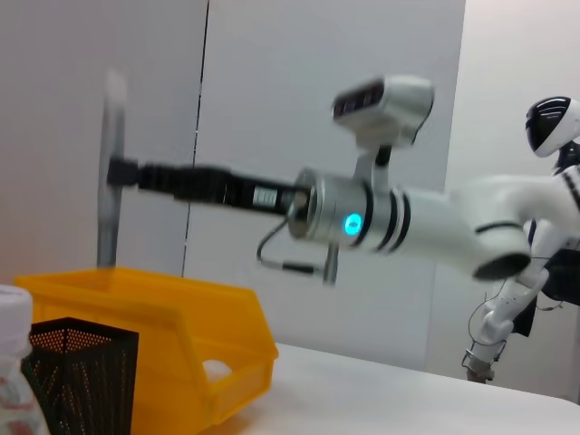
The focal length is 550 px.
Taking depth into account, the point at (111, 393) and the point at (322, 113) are 22.6 in apart.
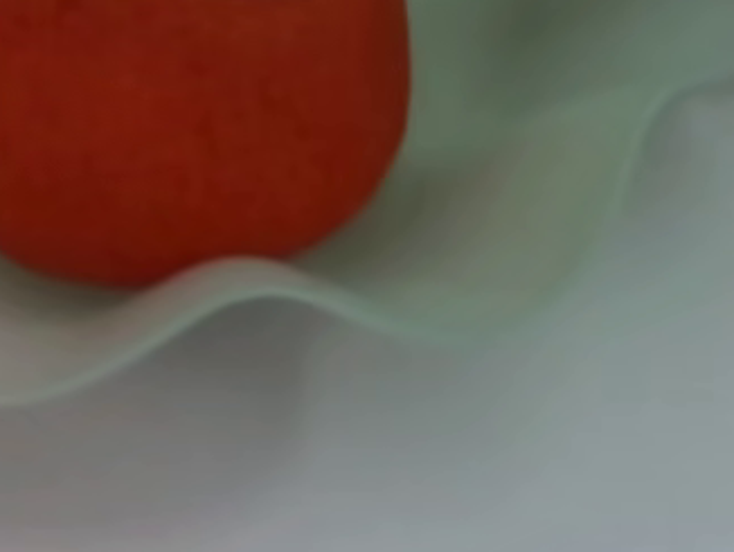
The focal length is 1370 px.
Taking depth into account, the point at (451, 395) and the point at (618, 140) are 2.3 in apart.
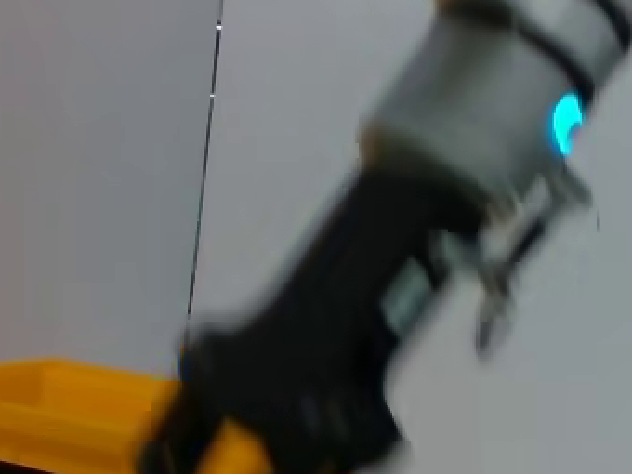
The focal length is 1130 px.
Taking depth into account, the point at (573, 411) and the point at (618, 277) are 4.0 in apart.
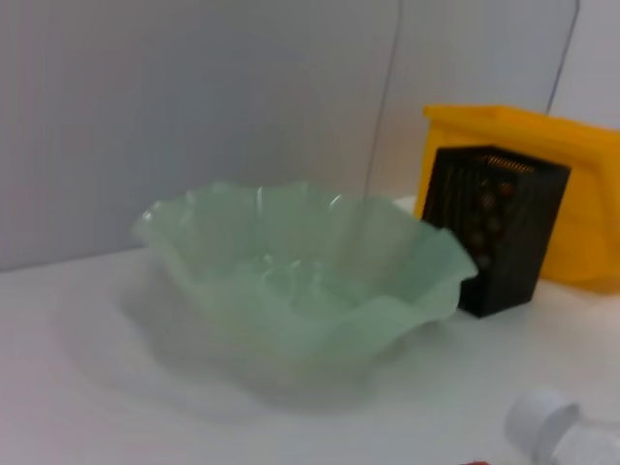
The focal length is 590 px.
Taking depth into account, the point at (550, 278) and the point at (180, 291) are 12.8 in apart.
